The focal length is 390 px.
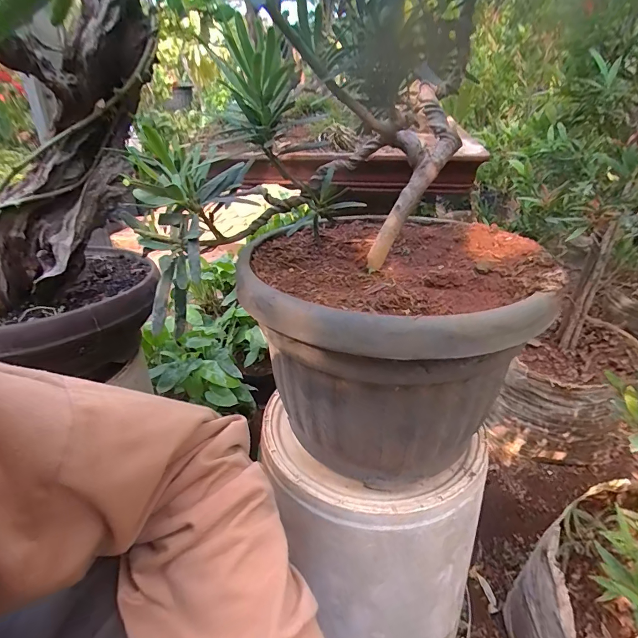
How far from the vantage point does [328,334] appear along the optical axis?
231 mm

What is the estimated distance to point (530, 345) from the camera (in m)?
0.910

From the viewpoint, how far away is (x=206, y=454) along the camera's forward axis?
26.2 cm

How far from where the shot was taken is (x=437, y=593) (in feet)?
1.325

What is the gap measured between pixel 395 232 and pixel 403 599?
0.358 metres

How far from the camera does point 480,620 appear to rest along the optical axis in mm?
608

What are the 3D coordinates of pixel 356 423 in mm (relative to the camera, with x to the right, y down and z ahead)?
(29, 79, 295)

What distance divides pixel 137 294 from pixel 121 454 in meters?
0.301

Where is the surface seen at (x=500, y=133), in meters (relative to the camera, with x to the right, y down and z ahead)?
(0.507, -0.518, 1.085)

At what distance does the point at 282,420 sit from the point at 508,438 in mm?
669

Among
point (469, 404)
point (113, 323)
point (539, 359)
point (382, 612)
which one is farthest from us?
point (539, 359)

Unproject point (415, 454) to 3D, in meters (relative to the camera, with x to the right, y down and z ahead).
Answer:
(0.078, 0.109, 0.311)

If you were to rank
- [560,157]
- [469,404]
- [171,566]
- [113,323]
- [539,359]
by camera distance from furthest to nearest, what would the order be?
[539,359], [560,157], [113,323], [469,404], [171,566]

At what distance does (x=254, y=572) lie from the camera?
24.0cm

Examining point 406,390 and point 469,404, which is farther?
point 469,404

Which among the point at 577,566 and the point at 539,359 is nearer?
the point at 577,566

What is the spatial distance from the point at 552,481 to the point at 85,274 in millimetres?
957

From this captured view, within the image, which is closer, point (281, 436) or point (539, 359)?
point (281, 436)

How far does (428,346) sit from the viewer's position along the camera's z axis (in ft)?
0.735

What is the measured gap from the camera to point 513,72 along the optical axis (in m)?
1.200

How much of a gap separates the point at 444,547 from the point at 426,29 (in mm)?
470

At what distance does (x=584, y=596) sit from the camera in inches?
17.94

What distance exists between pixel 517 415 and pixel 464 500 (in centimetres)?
58.0
